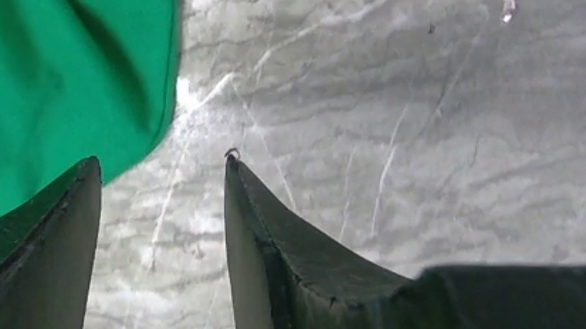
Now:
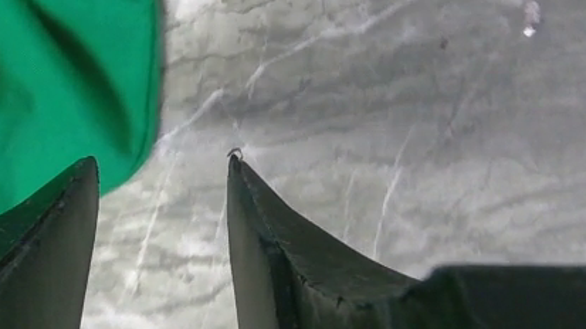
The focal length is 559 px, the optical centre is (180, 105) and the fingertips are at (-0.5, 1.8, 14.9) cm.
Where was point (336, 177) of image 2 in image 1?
[337, 155]
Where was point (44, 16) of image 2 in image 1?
[76, 3]
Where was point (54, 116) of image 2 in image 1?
[82, 96]
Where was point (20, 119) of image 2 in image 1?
[51, 98]
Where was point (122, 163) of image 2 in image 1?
[142, 140]
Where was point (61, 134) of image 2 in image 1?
[87, 112]
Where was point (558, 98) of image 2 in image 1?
[536, 79]
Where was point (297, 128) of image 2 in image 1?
[300, 108]
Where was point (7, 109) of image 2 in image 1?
[40, 88]
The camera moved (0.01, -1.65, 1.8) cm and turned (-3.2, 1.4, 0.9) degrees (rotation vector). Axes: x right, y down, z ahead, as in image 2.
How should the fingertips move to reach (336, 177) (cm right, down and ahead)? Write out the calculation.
Match in image 1: (337, 155)
Lens distortion: small
Without the rotation = (337, 155) rotated by (3.2, -1.4, -0.9) degrees = (322, 121)
Disparity in y = 121 - 177 = -56 px
Pixels from centre = 121 - 105 = 16 px
Depth = (focal length × move down - pixels from centre × move ahead) / disparity = (559 × (-1.65) - 16 × 1.8) / (-56) = (-922.35 - 28.8) / (-56) = -951.15 / (-56) = 17.0 cm
Right of the camera = (x - centre x) × depth / focal length = (336 - 180) × 17.0 / 559 = 4.7 cm
Down from the camera = (y - centre y) × depth / focal length = (177 - 105) × 17.0 / 559 = 2.2 cm
Offset = (right, down, depth) - fingertips = (4.7, 2.2, 17.0) - (-0.5, 1.8, 14.9) = (5.2, 0.4, 2.1) cm
Would the fingertips close on that exact spot? no
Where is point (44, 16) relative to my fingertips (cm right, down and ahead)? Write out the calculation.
Match in image 1: (76, 3)
Lens distortion: small
Without the rotation = (76, 3) rotated by (3.2, -1.4, -0.9) degrees = (59, -28)
Disparity in y = -28 - 16 = -44 px
Pixels from centre = -28 - 105 = -133 px
Depth = (focal length × move down - pixels from centre × move ahead) / disparity = (559 × (-1.65) - (-133) × 1.8) / (-44) = (-922.35 - (-239.4)) / (-44) = -682.95 / (-44) = 15.5 cm
Right of the camera = (x - centre x) × depth / focal length = (44 - 180) × 15.5 / 559 = -3.8 cm
Down from the camera = (y - centre y) × depth / focal length = (16 - 105) × 15.5 / 559 = -2.5 cm
Offset = (right, down, depth) - fingertips = (-3.8, -2.5, 15.5) - (-0.5, 1.8, 14.9) = (-3.3, -4.3, 0.6) cm
Would the fingertips close on that exact spot? no
